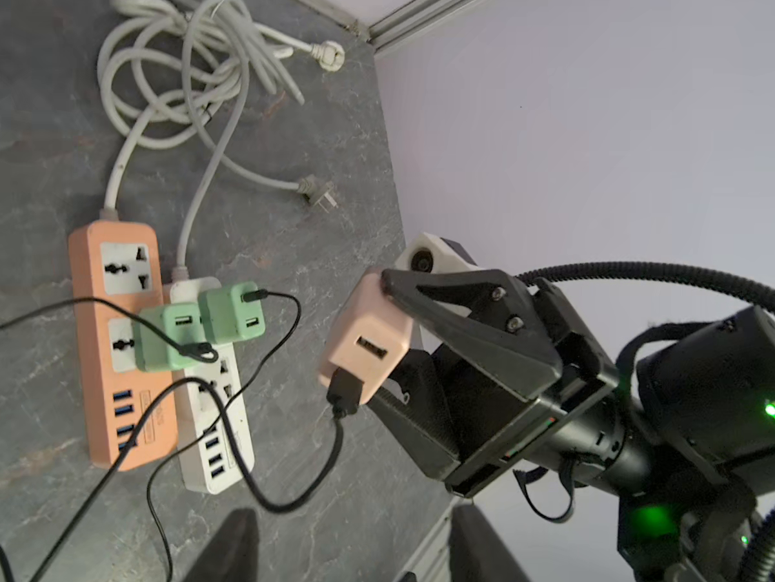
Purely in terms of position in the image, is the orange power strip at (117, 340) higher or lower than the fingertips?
In the image, the orange power strip at (117, 340) appears higher than the fingertips.

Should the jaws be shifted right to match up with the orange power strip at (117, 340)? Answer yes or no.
no

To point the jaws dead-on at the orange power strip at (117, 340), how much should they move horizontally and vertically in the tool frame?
The gripper should go 15.7 centimeters to the left and 7.8 centimeters down.

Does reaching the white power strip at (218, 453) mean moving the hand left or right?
The white power strip at (218, 453)? left.

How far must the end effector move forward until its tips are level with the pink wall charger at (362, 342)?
Still 7.9 centimeters.

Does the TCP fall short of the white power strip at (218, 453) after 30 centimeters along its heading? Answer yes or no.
no

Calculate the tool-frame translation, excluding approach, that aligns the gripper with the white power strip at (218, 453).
The in-plane displacement from the gripper axis to the white power strip at (218, 453) amounts to 10.2 centimeters to the left and 18.2 centimeters down.

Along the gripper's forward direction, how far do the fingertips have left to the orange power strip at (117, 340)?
18.8 centimeters along the approach axis.

